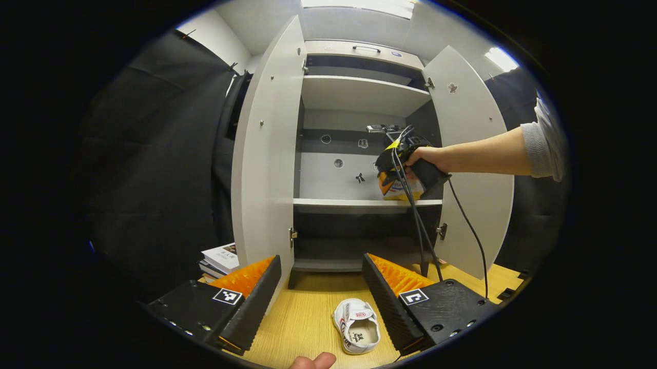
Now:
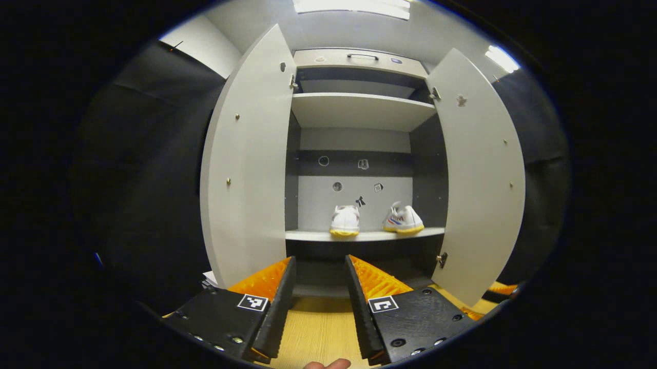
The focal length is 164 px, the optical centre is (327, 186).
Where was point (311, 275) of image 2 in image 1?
[315, 249]
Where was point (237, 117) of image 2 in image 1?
[271, 77]
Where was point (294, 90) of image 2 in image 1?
[305, 72]
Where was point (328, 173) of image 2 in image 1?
[330, 151]
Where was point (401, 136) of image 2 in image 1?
[398, 120]
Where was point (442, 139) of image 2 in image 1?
[436, 121]
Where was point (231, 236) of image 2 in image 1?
[255, 175]
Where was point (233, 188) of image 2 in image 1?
[262, 133]
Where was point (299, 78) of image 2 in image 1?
[308, 63]
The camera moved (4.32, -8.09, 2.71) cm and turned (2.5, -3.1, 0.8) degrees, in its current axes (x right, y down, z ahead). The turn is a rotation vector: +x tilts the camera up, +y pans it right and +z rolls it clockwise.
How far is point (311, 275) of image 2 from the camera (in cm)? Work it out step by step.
In image 1: (315, 249)
Lens distortion: too large to triangulate
Depth by eye ≈ 47.6 cm
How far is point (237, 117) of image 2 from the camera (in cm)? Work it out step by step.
In image 1: (271, 77)
Lens distortion: too large to triangulate
Depth by eye ≈ 18.6 cm
